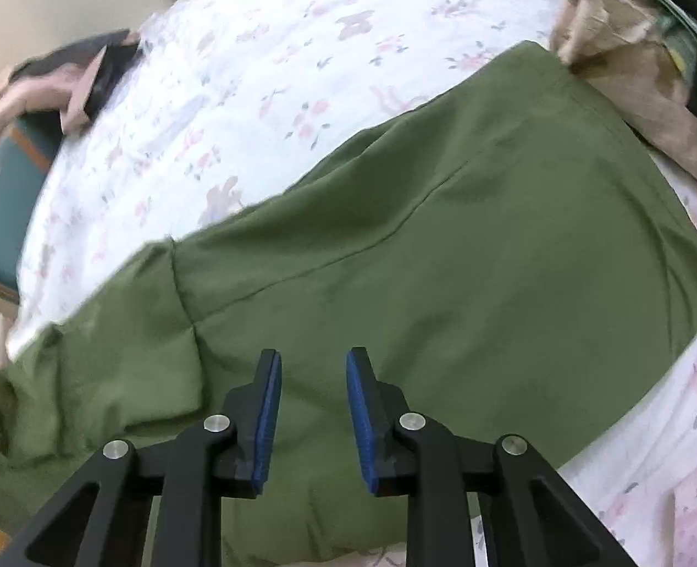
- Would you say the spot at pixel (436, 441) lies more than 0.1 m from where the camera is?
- no
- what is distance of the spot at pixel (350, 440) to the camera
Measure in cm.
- approximately 16.0 cm
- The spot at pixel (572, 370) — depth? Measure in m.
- approximately 0.129 m
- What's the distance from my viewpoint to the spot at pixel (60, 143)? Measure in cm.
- approximately 65.9 cm
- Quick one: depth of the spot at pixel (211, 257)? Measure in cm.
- approximately 22.3 cm
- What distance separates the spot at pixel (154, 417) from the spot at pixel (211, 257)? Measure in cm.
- approximately 11.9 cm
